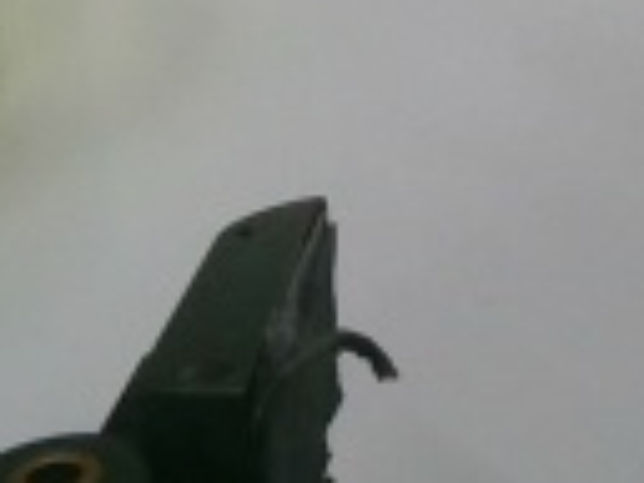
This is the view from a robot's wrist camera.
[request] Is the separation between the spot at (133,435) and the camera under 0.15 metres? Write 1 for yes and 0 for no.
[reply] 1
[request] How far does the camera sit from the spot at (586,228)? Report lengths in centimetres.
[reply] 18.3 centimetres.
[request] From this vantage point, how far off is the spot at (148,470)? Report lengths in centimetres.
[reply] 7.1 centimetres.
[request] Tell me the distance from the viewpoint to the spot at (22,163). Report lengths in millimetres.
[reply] 219 millimetres.
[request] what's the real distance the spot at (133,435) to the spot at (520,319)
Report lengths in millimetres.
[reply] 111 millimetres.
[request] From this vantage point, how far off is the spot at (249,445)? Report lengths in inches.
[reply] 2.9 inches.
